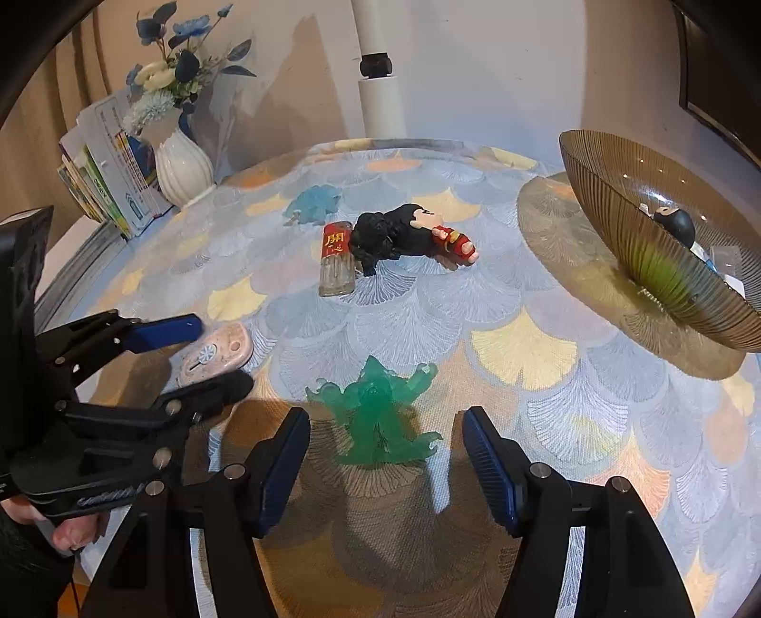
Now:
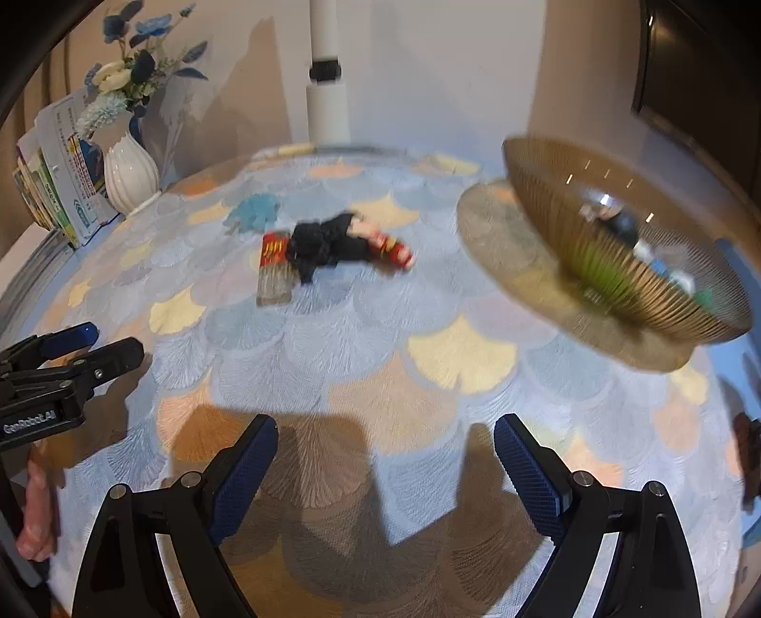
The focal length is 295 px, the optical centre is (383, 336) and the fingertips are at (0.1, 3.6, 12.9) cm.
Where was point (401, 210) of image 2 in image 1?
[462, 203]
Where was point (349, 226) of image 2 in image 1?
[413, 217]
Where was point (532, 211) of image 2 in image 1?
[591, 207]
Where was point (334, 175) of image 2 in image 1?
[393, 168]
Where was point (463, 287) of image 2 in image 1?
[526, 282]
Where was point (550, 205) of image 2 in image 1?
[609, 201]
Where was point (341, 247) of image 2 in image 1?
[404, 238]
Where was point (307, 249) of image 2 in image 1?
[371, 240]
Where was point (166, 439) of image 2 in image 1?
[220, 424]
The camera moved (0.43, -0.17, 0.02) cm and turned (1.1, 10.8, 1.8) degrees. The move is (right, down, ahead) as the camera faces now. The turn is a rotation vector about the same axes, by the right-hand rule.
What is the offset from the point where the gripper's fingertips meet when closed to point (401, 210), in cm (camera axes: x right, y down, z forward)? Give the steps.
Same point in image 1: (462, 203)
Lens distortion: too large to triangulate
Depth ≈ 23.5 cm
Right of the camera ≈ 1.5 cm
Down from the camera ≈ -10.8 cm
Offset = (right, down, depth) - fingertips = (1.5, -10.8, 23.5) - (0.1, 3.6, 12.9) = (1.4, -14.4, 10.6) cm
Between the fingers? no
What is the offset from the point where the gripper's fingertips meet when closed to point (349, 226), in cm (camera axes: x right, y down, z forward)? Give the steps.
Same point in image 1: (413, 217)
Lens distortion: small
With the camera's turn undone = (413, 217) rotated by (-1.1, -10.8, -1.8) degrees = (354, 224)
Shift in x = 354 - 349 = 5 px, too small to triangulate
Depth ≈ 17.7 cm
Right of the camera ≈ -2.2 cm
Down from the camera ≈ -7.0 cm
Offset = (right, down, depth) - fingertips = (-2.2, -7.0, 17.7) - (0.1, 3.6, 12.9) = (-2.3, -10.6, 4.8) cm
Between the fingers? no
